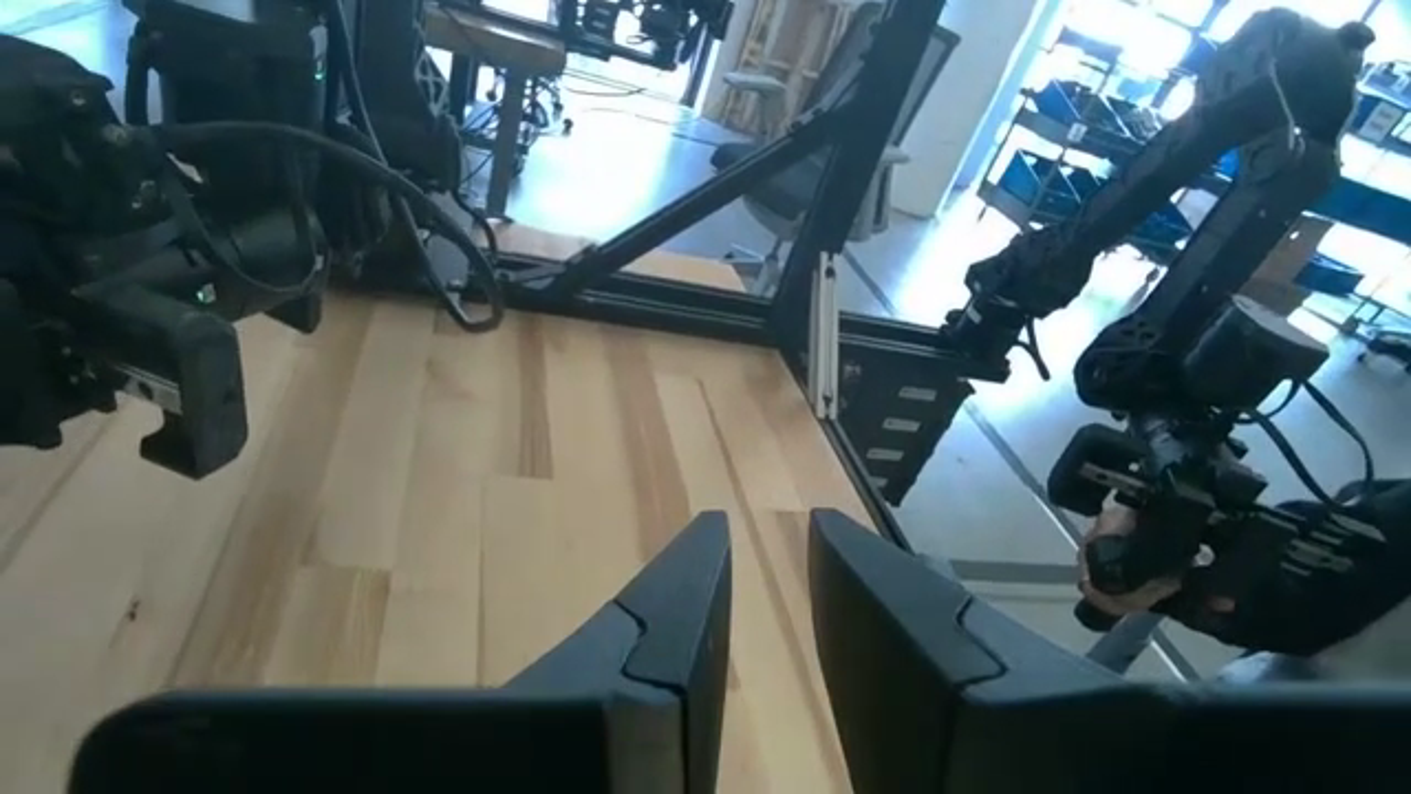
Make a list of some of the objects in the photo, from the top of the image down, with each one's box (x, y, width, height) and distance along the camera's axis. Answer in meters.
metal shelving rack: [977, 29, 251, 236], 3.917 m
blue storage bin: [1034, 82, 44, 44], 3.982 m
blue storage bin: [999, 150, 81, 71], 4.205 m
blue storage bin: [1294, 254, 71, 42], 4.470 m

